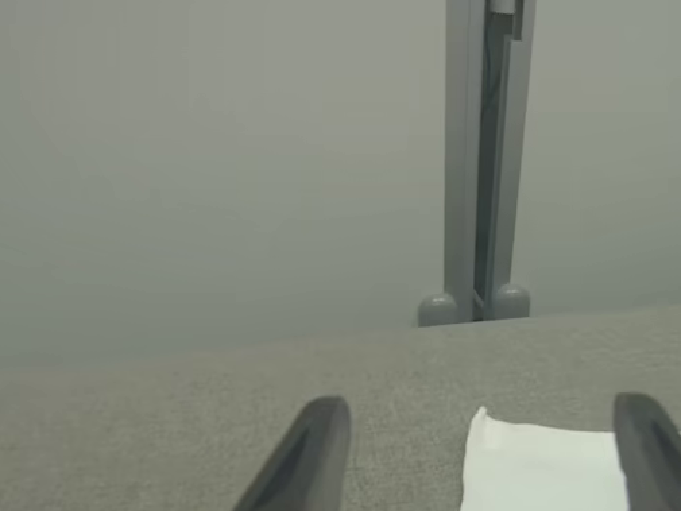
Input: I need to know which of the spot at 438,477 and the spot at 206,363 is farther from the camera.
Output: spot at 206,363
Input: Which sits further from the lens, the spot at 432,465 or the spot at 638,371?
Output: spot at 638,371
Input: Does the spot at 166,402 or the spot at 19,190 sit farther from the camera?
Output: spot at 19,190
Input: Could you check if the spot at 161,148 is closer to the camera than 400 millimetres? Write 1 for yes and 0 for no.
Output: 0
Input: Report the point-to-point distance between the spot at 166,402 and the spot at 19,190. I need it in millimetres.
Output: 345
